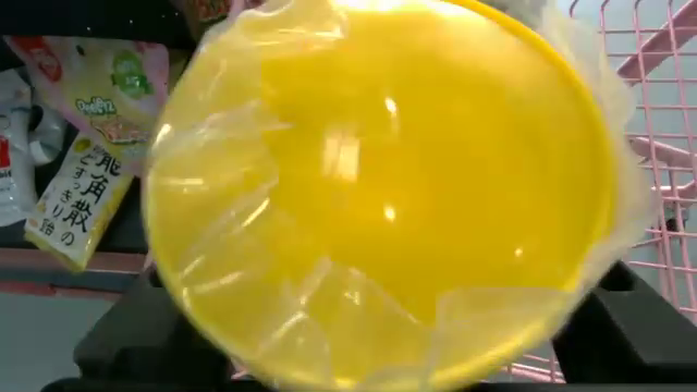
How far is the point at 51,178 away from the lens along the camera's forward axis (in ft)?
1.605

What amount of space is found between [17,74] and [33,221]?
0.217 meters

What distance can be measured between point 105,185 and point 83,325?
76.9cm

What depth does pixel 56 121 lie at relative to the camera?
0.515 metres

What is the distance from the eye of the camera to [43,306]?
1015mm

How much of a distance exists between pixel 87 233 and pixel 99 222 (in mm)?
18

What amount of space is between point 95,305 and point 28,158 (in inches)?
25.07

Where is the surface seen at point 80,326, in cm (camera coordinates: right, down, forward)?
(-73.5, 34.9, 96.9)

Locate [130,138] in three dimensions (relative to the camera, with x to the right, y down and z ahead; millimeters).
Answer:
(-201, -53, 325)

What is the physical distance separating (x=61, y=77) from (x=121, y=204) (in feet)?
0.641

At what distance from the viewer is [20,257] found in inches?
19.10

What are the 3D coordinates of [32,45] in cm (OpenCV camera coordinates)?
(-25.6, -12.3, 28.7)

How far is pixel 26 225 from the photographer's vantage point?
0.456 m

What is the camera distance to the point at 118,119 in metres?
0.292

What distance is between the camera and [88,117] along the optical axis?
31.0 cm

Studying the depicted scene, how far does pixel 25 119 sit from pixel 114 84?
353 mm

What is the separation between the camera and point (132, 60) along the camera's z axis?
25.0 centimetres

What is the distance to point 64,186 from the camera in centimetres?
45.2
